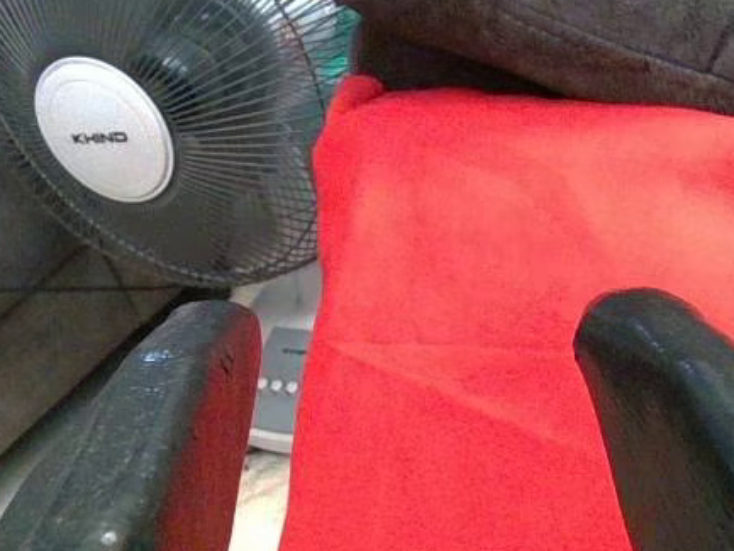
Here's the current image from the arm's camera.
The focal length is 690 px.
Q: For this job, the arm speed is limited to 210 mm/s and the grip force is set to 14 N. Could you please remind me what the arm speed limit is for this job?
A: The arm speed limit is 210 mm/s.
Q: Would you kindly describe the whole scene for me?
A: A bright red piece of fabric fills much of the view, with two dark gripper fingers in the foreground. To the left is a dark fan with a wire guard and a pale round centre marked KHIND, and part of a grey panel with buttons is visible below it. Dark, brownish-grey upholstered-looking surfaces appear around the edges.
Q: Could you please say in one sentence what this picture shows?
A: The picture shows two dark gripper fingers in front of a bright red piece of fabric, with a KHIND fan beside it.
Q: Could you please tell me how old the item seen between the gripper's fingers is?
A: Sorry, the photo can't show its age.
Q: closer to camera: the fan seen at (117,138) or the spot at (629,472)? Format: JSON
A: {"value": "spot at (629,472)"}
